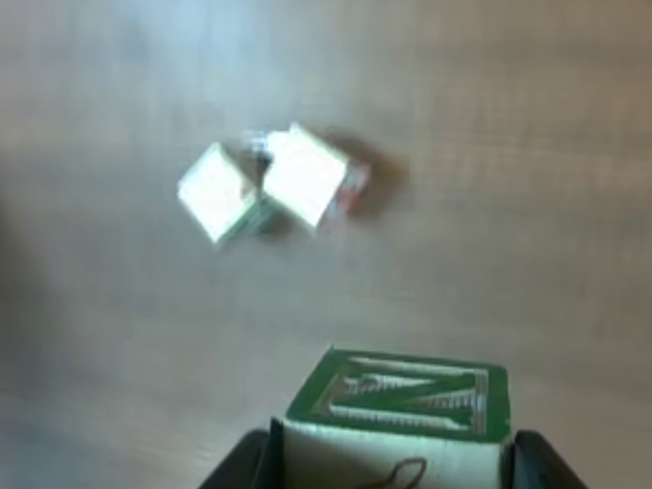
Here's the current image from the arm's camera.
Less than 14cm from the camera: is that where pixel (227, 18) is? No
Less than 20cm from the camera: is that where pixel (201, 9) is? No
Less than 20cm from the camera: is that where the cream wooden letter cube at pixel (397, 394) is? Yes
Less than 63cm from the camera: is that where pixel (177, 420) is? Yes
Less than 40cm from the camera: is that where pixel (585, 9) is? Yes
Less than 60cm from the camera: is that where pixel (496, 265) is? Yes
